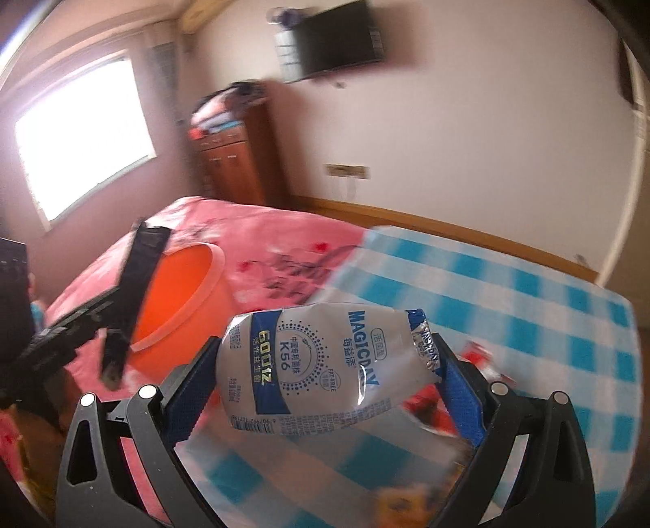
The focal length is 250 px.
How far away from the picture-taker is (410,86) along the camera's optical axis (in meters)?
1.033

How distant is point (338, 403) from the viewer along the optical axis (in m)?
0.085

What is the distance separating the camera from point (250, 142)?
1.714 meters

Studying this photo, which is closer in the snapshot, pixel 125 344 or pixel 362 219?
pixel 125 344

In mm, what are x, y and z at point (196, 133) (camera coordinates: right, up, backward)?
(-1287, 1334, -1938)

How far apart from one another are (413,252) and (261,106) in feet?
6.203

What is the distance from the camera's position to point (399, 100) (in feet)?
3.698

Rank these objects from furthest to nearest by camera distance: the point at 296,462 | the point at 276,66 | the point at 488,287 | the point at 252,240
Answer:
the point at 276,66
the point at 252,240
the point at 488,287
the point at 296,462

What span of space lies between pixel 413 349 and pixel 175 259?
1.286 feet

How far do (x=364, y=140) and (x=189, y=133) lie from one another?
77.15 inches

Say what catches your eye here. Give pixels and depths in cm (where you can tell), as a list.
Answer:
- pink floral blanket [259, 227]: 84.3 cm
- orange bucket [183, 300]
- blue-checked cloth [507, 292]: 32.0 cm

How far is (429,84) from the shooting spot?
961mm

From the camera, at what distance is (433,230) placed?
1534mm

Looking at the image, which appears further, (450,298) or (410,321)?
(450,298)

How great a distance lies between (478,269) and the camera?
37.1 centimetres

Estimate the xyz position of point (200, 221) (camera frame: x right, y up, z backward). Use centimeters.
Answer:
(-59.3, 22.5, -105.1)

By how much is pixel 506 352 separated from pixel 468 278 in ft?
0.479

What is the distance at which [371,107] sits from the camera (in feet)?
4.129
